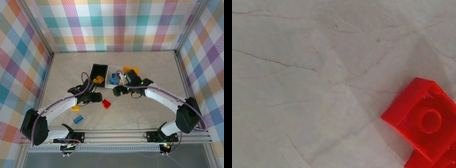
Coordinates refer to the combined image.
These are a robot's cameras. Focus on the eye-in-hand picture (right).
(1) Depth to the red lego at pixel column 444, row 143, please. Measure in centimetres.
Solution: About 16.4 centimetres from the camera.
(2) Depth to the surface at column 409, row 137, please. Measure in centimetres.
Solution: About 15.7 centimetres from the camera.
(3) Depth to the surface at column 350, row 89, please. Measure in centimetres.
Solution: About 17.1 centimetres from the camera.
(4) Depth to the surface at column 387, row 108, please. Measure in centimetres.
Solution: About 17.5 centimetres from the camera.
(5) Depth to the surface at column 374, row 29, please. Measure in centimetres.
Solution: About 17.0 centimetres from the camera.
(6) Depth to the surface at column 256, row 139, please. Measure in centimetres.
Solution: About 16.1 centimetres from the camera.
